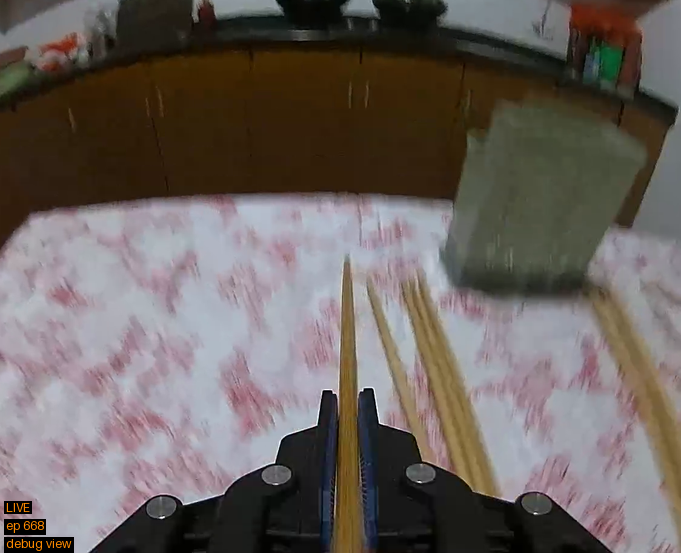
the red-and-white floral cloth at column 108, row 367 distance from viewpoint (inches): 8.0
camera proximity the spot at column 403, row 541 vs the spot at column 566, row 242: spot at column 403, row 541
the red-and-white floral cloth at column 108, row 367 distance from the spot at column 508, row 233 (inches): 11.4
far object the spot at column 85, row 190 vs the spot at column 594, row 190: spot at column 85, row 190
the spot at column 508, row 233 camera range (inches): 9.8
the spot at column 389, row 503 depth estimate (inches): 2.6
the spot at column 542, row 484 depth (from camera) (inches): 6.3
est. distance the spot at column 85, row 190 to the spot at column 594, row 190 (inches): 70.8
